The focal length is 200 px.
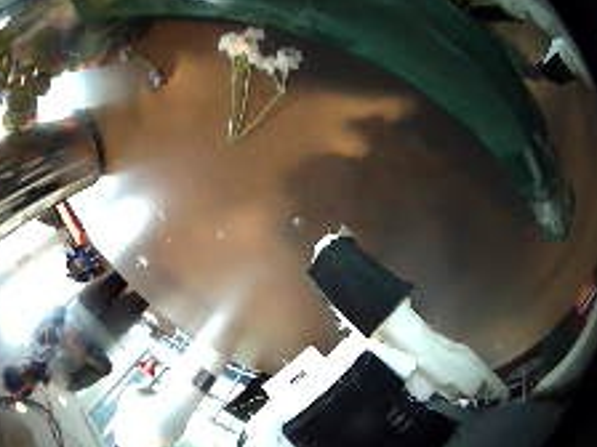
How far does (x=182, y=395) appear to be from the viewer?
0.875 feet

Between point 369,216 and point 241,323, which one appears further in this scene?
point 241,323

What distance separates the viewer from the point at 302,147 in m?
0.096

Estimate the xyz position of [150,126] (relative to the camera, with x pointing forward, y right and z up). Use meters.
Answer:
(0.110, -0.104, 0.072)

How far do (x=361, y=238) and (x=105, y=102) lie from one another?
0.766 ft

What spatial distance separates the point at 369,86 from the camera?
7.4 cm

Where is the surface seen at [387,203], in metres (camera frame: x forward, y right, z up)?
(0.100, 0.045, 0.010)

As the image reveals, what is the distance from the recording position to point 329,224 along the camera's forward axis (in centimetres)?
11.6

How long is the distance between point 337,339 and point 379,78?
7.77 inches

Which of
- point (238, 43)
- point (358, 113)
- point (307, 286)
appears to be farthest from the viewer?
point (307, 286)

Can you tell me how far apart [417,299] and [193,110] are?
0.187 metres

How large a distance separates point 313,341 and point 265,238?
5.22 inches

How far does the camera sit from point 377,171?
9.3 centimetres

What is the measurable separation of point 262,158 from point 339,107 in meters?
0.047

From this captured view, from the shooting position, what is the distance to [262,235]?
135mm

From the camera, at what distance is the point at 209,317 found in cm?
25.4

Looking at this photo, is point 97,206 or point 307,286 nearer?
point 307,286

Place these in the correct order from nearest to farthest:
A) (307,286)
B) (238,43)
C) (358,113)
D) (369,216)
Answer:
(238,43), (358,113), (369,216), (307,286)

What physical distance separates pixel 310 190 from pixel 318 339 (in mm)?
155

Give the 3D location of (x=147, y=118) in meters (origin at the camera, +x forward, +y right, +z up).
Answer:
(0.107, -0.105, 0.077)

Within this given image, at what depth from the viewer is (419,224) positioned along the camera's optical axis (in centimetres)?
10.0

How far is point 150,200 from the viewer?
15.5 centimetres

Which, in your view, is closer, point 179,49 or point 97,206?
point 179,49
